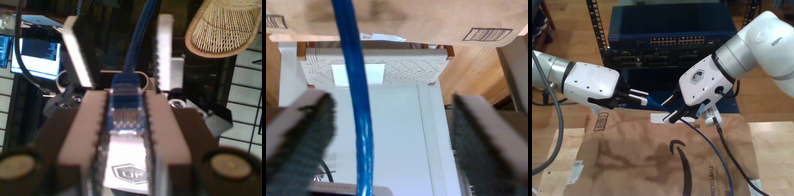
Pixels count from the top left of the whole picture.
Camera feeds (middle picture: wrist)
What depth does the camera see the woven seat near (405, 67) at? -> The depth is 1.70 m.
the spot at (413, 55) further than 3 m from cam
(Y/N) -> N
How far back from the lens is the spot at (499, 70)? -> It's roughly 2.97 m from the lens.
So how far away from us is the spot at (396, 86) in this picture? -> 1.92 m or so.
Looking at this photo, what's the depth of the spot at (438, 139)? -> Depth: 1.78 m.
